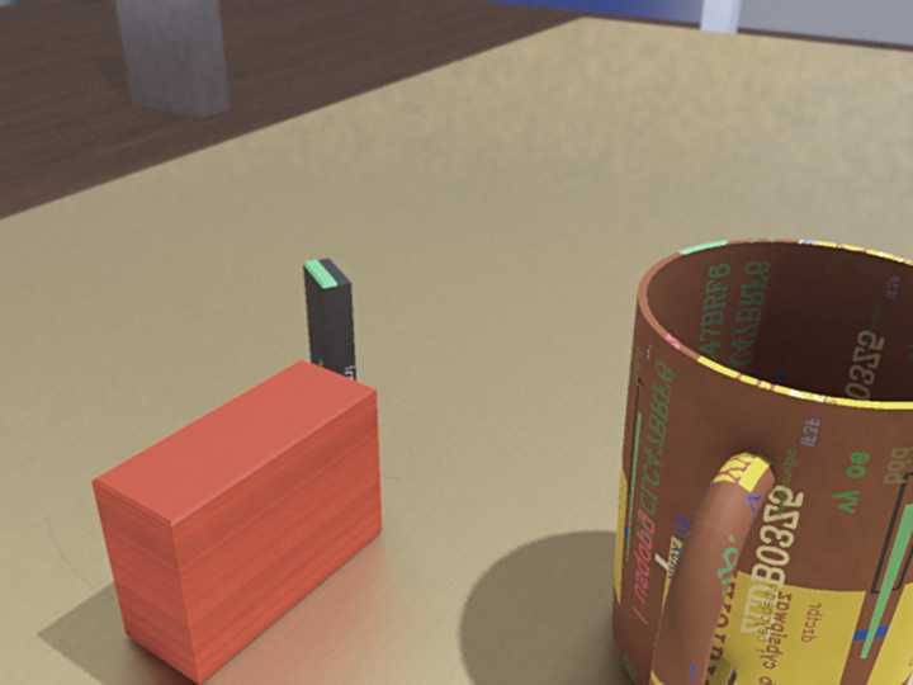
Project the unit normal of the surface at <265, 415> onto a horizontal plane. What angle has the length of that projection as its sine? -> 0 deg
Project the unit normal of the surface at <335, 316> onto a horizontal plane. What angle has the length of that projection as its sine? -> 90 deg
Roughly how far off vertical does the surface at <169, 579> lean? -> 0 deg
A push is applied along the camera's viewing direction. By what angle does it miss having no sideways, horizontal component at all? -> 61 deg
